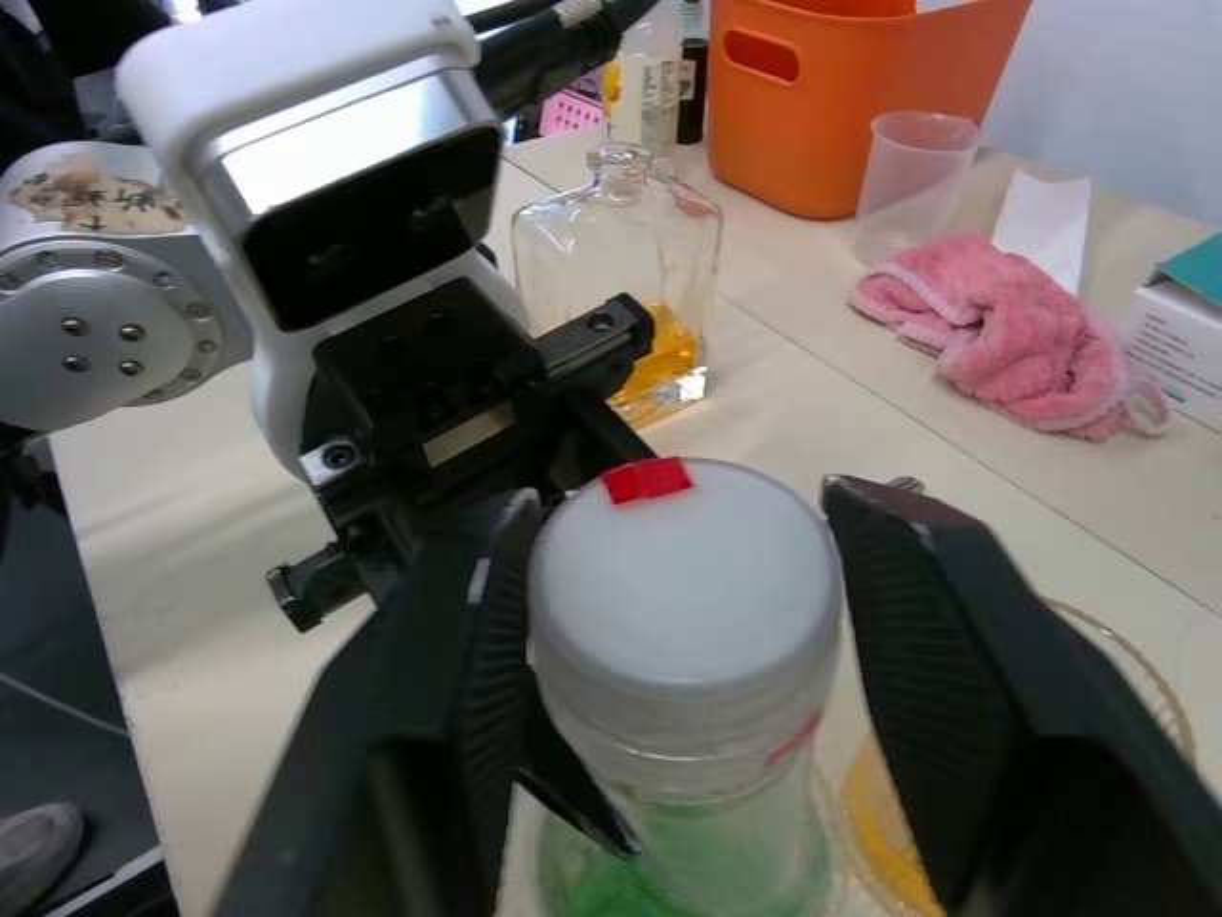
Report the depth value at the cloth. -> Approximately 401 millimetres
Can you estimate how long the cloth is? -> Approximately 166 millimetres
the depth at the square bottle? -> Approximately 343 millimetres
